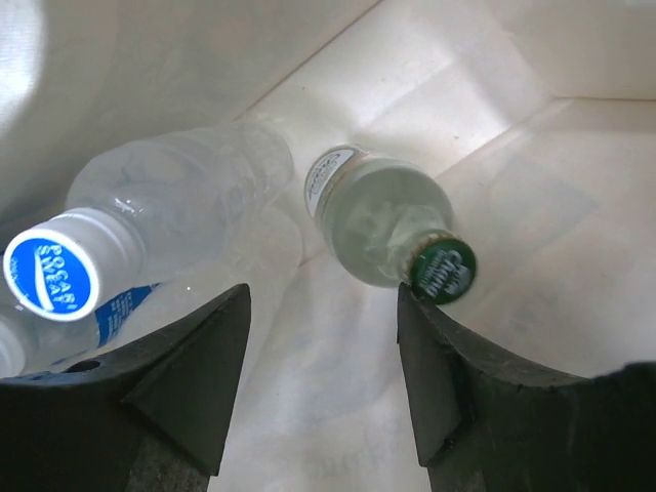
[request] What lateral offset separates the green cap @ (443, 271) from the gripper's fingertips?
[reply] right by 4.5 cm
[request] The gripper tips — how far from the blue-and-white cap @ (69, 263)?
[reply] roughly 8.0 cm
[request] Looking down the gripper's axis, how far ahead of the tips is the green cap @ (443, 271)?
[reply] roughly 0.6 cm
